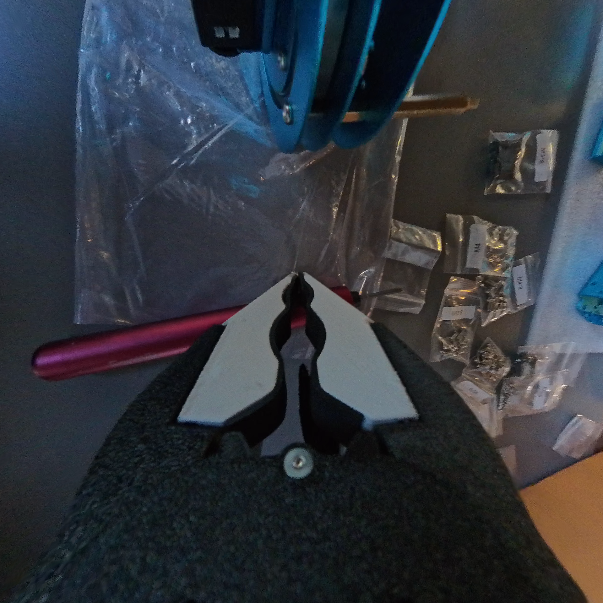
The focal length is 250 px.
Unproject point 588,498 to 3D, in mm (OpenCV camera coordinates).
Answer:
(251, 173, 222)

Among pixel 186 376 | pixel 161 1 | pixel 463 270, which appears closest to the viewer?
pixel 186 376

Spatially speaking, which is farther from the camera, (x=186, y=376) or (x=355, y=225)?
(x=355, y=225)

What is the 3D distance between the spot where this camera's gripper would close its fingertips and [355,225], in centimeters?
4.8

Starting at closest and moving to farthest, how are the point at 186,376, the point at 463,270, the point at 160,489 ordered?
the point at 160,489, the point at 186,376, the point at 463,270

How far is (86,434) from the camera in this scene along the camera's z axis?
14.6 centimetres

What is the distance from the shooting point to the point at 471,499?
4.9 cm

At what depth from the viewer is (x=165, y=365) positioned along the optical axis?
149 mm

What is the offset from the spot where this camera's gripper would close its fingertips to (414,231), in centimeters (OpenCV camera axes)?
(7.5, -3.1, 1.5)

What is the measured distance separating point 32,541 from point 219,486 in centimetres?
20.7

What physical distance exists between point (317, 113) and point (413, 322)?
0.473 ft

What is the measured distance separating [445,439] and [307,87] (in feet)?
0.315

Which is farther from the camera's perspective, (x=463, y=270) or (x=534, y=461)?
(x=534, y=461)

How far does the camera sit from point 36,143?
0.118 meters

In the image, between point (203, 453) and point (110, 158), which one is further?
point (110, 158)

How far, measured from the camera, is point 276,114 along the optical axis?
0.106m

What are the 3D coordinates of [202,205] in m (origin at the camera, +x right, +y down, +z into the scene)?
(-0.054, -0.052, 0.138)

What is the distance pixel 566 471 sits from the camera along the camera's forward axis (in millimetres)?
247

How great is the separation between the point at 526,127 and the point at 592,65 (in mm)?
63

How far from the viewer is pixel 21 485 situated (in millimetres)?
143

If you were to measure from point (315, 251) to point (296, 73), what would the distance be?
0.090 metres

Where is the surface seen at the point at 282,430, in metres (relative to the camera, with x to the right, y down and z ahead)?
(-0.013, 0.089, 0.174)

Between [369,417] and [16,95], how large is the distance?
0.641ft

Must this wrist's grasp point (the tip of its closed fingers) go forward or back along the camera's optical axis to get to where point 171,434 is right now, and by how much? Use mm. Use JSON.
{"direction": "back", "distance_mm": 92}

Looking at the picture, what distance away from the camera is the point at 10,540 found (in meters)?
0.147

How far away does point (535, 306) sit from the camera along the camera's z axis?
203 millimetres

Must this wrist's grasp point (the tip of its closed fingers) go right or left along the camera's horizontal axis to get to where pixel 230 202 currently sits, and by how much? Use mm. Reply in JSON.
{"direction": "left", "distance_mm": 38}
